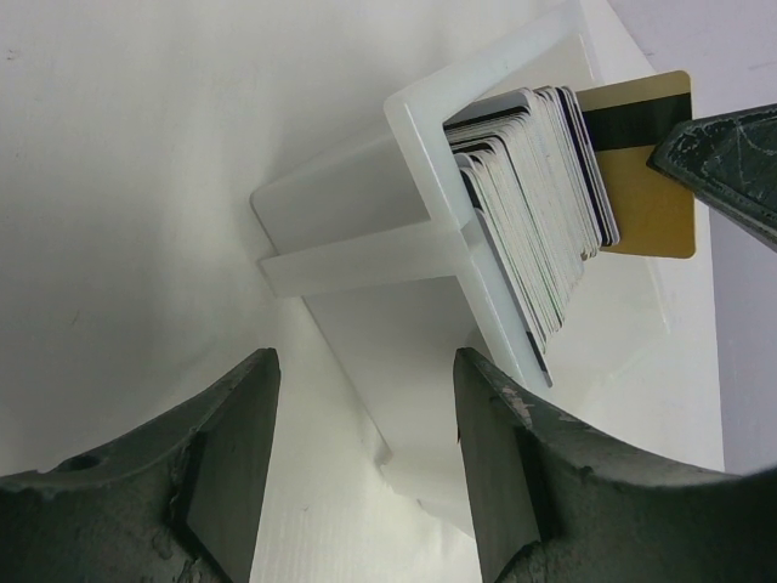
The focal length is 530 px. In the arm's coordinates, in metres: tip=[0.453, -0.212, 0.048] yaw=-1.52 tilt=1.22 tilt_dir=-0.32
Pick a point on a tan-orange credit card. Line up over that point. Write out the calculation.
Tan-orange credit card: at (634, 109)
Going straight down, the gripper lands at: (287, 363)
Offset right in the image ≈ 0.045 m
Offset up in the image ≈ 0.069 m
Image right, in the arm's axes = (cos(yaw), sin(yaw)) = (cos(-1.52), sin(-1.52)) = (0.051, -0.999)
Image up, in the arm's axes = (-sin(yaw), cos(yaw)) = (0.999, 0.051)
Move = offset right · image right + offset up · image up = 0.045 · (0.051, -0.999) + 0.069 · (0.999, 0.051) = (0.071, -0.041) m
Target = tip + move = (0.453, -0.212) + (0.071, -0.041) = (0.524, -0.253) m
Distance to move = √(0.071² + (-0.041)²) = 0.082 m
Already lined up (within 0.02 m)? 0.082 ≥ 0.02, so no
